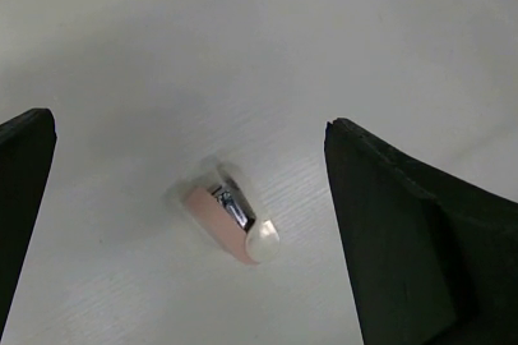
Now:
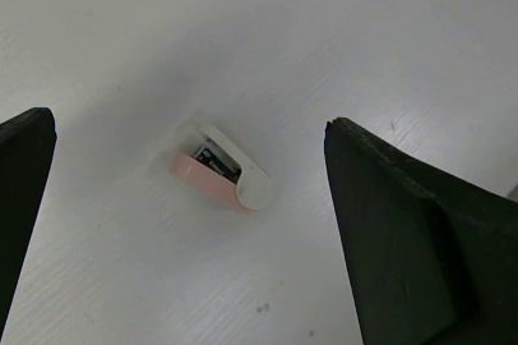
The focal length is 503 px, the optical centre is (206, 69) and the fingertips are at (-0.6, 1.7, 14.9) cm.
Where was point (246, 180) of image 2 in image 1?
[257, 231]
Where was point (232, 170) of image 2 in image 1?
[246, 218]
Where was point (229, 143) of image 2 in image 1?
[248, 189]
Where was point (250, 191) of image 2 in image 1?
[258, 242]
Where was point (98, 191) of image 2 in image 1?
[109, 206]
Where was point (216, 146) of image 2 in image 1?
[236, 189]
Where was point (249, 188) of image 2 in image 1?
[258, 239]
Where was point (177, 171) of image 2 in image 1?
[190, 205]
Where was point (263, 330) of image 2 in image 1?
out of view
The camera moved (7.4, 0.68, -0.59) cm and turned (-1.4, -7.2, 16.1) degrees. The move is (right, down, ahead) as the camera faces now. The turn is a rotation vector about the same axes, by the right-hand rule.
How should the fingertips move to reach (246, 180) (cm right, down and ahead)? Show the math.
Same point in image 1: (257, 231)
Lens distortion: small
With the camera's turn undone = (257, 231) rotated by (1.4, 7.2, -16.1) degrees = (363, 192)
Parallax in x = 363 − 246 = 117 px
Pixels from centre = 363 − 206 = 157 px
Depth = (focal length × move right − pixels from centre × move ahead) ÷ parallax = (503 × 7.4 − 157 × (-0.59)) ÷ 117 = (3722.2 − (-92.63)) ÷ 117 = 3814.83 ÷ 117 = 32.6 cm
Right of the camera = (x − centre x) × depth ÷ focal length = (246 − 206) × 32.6 ÷ 503 = 2.6 cm
Down from the camera = (y − centre y) × depth ÷ focal length = (180 − 69) × 32.6 ÷ 503 = 7.2 cm
From the fingertips = (right, down, depth) − fingertips = (2.6, 7.2, 32.6) − (-0.6, 1.7, 14.9) = (3.2, 5.5, 17.7) cm
Between the fingers? no
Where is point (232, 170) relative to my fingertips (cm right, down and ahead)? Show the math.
Same point in image 1: (246, 218)
Lens distortion: small
With the camera's turn undone = (246, 218) rotated by (1.4, 7.2, -16.1) degrees = (348, 182)
Parallax in x = 348 − 232 = 116 px
Pixels from centre = 348 − 206 = 142 px
Depth = (focal length × move right − pixels from centre × move ahead) ÷ parallax = (503 × 7.4 − 142 × (-0.59)) ÷ 116 = (3722.2 − (-83.78)) ÷ 116 = 3805.98 ÷ 116 = 32.8 cm
Right of the camera = (x − centre x) × depth ÷ focal length = (232 − 206) × 32.8 ÷ 503 = 1.7 cm
Down from the camera = (y − centre y) × depth ÷ focal length = (170 − 69) × 32.8 ÷ 503 = 6.6 cm
From the fingertips = (right, down, depth) − fingertips = (1.7, 6.6, 32.8) − (-0.6, 1.7, 14.9) = (2.3, 4.9, 17.9) cm
Between the fingers? no
